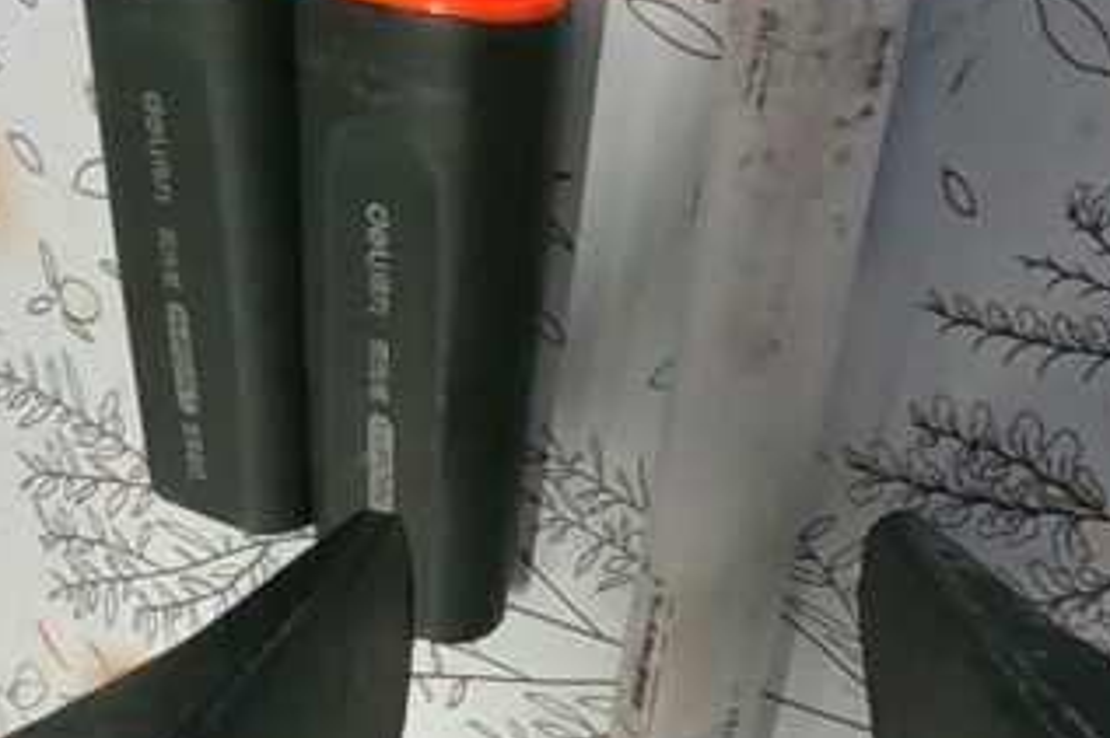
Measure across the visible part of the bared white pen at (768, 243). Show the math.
True span ≈ 1.5 cm
Opposite edges: (696, 229), (857, 261)
Apparent span = √((857 − 696)² + (261 − 229)²) = 164 px
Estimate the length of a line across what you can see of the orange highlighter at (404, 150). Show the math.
True span ≈ 2.4 cm
Opposite edges: (304, 144), (552, 160)
Apparent span = √((552 − 304)² + (160 − 144)²) = 249 px
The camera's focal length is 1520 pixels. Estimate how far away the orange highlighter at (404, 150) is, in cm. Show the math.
Distance = focal length × true span / apparent span = 1520 × 2.4 / 249 = 14.7 cm
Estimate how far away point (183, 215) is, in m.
0.159
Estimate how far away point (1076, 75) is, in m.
0.127
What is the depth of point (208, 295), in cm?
16.3
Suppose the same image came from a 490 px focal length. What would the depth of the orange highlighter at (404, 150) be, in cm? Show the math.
Distance = focal length × true span / apparent span = 490 × 2.4 / 249 = 4.7 cm
